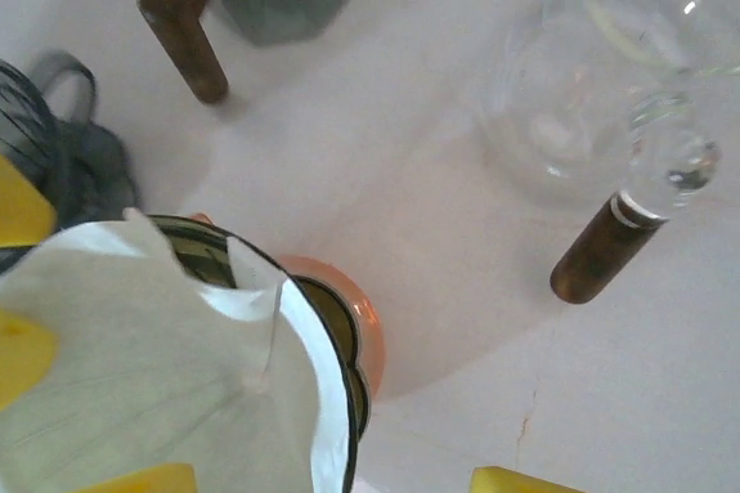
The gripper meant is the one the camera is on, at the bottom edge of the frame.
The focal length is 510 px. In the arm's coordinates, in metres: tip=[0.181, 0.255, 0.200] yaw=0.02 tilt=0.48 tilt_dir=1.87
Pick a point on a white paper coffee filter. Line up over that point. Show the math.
White paper coffee filter: at (160, 399)
Going straight down, the gripper lands at: (342, 463)
Offset right in the picture ≈ -0.064 m
Offset up in the picture ≈ 0.003 m
Picture right, in the arm's axes = (cos(yaw), sin(yaw)) = (cos(0.02), sin(0.02)) = (1.000, 0.020)
Picture up, in the arm's axes = (-sin(yaw), cos(yaw)) = (-0.020, 1.000)
Move = offset right * picture right + offset up * picture up = -0.064 * (1.000, 0.020) + 0.003 * (-0.020, 1.000) = (-0.064, 0.002) m
Target = tip + move = (0.181, 0.255) + (-0.064, 0.002) = (0.117, 0.257) m
Length of the move = sqrt((-0.064)^2 + 0.002^2) = 0.064 m
Already lined up (within 0.02 m)? 0.064 >= 0.02, so no
